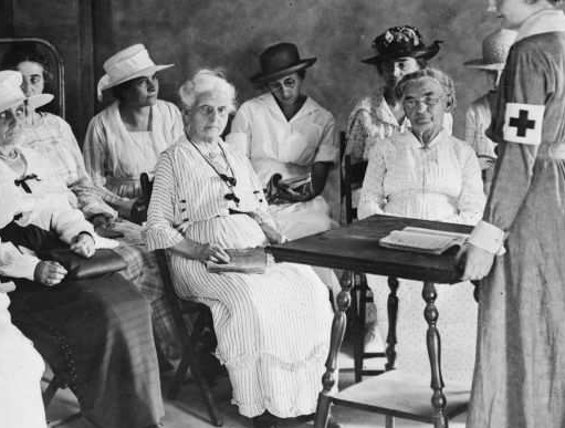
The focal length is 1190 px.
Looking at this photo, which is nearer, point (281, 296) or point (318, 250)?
point (318, 250)

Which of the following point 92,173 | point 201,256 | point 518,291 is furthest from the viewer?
point 92,173

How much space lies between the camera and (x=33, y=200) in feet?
16.9

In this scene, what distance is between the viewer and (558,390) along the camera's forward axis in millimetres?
4023

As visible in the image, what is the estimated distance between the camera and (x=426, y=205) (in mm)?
5687

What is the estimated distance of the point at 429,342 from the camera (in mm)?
4238

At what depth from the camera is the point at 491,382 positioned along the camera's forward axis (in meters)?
4.04

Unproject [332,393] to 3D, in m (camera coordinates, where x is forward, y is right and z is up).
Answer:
(4.54, 0.18, -0.67)

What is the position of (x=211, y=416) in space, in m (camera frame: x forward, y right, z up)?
(5.23, -0.31, -0.88)

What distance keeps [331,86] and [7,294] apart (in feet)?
12.6

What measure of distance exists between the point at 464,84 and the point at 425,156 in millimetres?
2386

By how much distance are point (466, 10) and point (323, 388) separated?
405 cm

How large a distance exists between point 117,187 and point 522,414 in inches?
129

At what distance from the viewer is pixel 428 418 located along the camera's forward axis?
4.22 m

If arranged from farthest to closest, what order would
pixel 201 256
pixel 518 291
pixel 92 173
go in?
pixel 92 173, pixel 201 256, pixel 518 291

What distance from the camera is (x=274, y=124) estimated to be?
696cm

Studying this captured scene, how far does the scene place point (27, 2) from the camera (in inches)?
305

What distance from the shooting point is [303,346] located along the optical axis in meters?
5.10

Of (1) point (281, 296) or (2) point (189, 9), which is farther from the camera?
(2) point (189, 9)

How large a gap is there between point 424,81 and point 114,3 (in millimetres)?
3123

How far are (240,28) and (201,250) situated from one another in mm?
3219

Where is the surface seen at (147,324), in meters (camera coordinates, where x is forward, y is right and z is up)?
(4.86, -0.55, -0.45)

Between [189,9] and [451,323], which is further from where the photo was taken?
[189,9]
